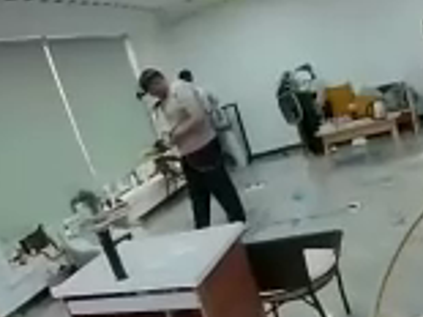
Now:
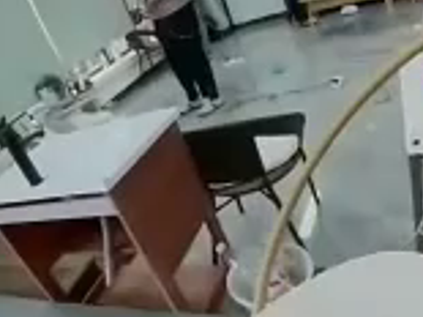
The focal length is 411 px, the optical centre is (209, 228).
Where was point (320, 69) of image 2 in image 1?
[336, 196]
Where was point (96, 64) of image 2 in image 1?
[126, 184]
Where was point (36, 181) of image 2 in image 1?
[122, 275]
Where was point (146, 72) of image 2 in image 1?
[170, 195]
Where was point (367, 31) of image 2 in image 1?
[376, 161]
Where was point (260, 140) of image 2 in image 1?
[307, 253]
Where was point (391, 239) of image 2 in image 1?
out of view
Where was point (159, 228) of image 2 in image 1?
out of view
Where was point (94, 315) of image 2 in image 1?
out of view
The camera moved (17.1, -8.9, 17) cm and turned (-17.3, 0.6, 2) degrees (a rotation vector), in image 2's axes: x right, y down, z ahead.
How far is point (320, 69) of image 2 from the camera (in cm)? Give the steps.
Match in image 1: (336, 196)
Lens distortion: too large to triangulate
Estimated depth ≈ 296.0 cm
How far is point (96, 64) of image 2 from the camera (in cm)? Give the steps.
Match in image 1: (126, 184)
Lens distortion: too large to triangulate
Estimated depth ≈ 441.6 cm
